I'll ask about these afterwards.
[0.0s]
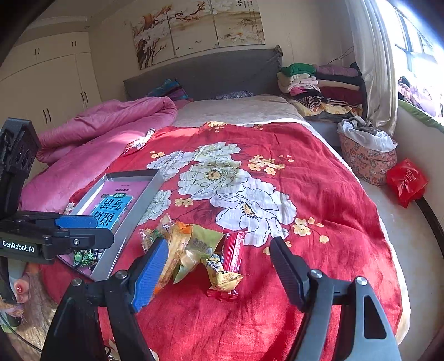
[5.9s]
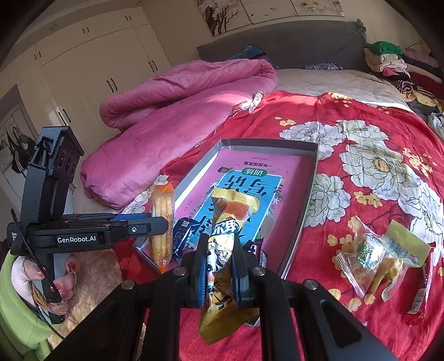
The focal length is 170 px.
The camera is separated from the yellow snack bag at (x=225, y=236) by 10.1 centimetres.
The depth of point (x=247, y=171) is 31.9 centimetres.
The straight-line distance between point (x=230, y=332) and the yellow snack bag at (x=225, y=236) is 6.0 centimetres.
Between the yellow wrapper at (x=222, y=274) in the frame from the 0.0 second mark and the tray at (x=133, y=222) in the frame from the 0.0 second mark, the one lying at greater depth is the tray.
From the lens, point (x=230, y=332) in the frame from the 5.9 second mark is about 7.5 centimetres away.
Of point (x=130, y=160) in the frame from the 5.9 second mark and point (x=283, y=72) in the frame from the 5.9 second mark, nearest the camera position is point (x=130, y=160) in the frame from the 5.9 second mark.
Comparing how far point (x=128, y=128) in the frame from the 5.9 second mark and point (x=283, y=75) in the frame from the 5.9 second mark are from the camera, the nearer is point (x=128, y=128) in the frame from the 5.9 second mark.
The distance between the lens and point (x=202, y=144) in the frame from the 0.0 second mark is 56.8 centimetres.
